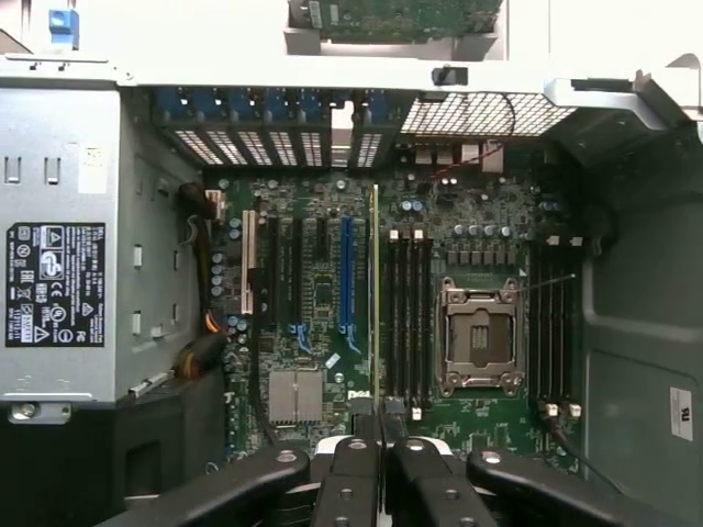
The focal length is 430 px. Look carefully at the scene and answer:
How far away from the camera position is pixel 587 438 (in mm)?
370

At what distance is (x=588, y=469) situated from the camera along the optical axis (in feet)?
1.204

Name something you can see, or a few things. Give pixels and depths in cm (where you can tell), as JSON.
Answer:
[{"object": "ram", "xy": [375, 298]}, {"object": "empty processor socket", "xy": [480, 335], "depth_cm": 37.2}]

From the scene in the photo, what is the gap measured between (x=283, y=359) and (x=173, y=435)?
0.434 ft

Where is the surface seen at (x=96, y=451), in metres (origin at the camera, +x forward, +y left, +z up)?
(0.219, 0.130, -0.094)

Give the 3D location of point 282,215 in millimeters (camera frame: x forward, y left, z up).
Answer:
(371, 58, 46)

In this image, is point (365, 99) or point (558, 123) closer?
point (365, 99)

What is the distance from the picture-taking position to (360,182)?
1.230 ft

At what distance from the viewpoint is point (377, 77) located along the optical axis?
225 mm

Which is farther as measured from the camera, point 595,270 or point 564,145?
point 595,270

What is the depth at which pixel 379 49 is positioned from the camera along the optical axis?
38.8cm

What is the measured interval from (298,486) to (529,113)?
286 millimetres

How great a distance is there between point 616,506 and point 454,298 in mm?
291

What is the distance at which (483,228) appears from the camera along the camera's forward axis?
0.370 metres

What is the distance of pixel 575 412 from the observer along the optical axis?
14.11 inches

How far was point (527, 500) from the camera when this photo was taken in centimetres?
9.1

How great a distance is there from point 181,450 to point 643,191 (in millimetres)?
352

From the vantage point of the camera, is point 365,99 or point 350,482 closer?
point 350,482
